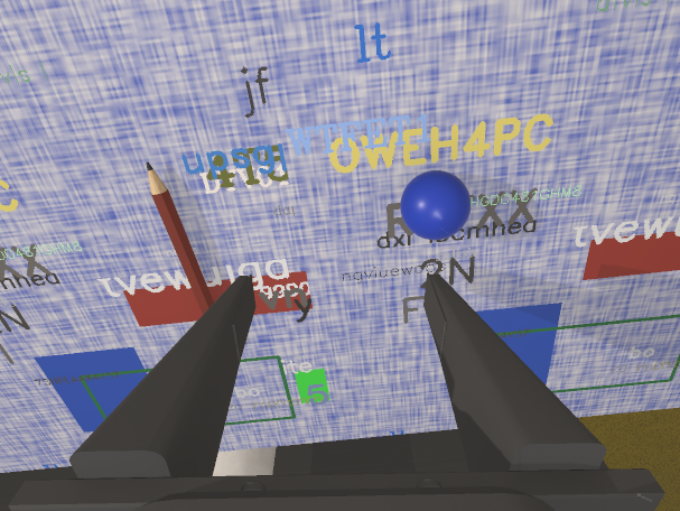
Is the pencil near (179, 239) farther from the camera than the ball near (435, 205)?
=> yep
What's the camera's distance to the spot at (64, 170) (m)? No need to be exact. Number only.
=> 0.21
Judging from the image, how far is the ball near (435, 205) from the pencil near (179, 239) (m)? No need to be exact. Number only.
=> 0.13
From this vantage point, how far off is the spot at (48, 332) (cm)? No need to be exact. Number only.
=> 26
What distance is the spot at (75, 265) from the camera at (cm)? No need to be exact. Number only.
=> 23
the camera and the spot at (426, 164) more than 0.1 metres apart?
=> yep
